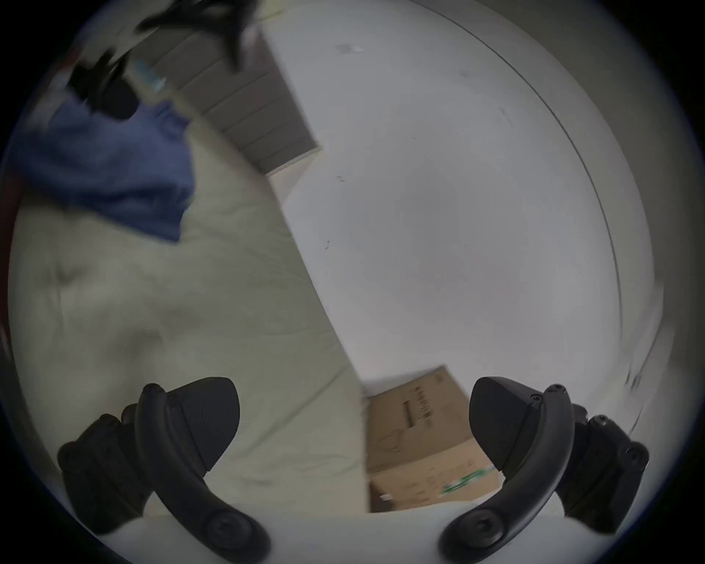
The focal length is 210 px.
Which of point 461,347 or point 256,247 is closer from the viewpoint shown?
point 256,247

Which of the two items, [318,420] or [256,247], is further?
[256,247]

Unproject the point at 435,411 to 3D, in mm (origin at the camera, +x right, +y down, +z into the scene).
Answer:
(359, 561, 748)

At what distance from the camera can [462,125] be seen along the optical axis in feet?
3.368

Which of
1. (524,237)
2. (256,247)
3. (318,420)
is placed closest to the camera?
(318,420)

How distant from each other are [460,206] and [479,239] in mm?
222

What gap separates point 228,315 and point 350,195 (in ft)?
3.107

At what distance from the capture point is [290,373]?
51.6 centimetres

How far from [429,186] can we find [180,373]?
129.2 centimetres

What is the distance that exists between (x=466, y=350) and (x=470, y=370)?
5.89 inches

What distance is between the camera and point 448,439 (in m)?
0.558

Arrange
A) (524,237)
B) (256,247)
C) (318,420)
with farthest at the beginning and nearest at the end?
(524,237) → (256,247) → (318,420)

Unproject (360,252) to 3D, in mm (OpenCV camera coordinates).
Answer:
(43, -164, 1117)

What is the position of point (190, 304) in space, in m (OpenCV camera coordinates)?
(-0.289, 0.040, 0.298)

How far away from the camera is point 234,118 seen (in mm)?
588

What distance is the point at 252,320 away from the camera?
470 mm

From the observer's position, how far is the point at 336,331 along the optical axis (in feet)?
3.741

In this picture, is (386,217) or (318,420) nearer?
(318,420)

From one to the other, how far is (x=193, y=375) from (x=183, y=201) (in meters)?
0.358

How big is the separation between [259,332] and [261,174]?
0.956 m

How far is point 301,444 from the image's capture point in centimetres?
38.0

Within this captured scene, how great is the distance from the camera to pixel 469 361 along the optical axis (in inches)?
42.19

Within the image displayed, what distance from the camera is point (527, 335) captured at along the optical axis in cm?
100.5
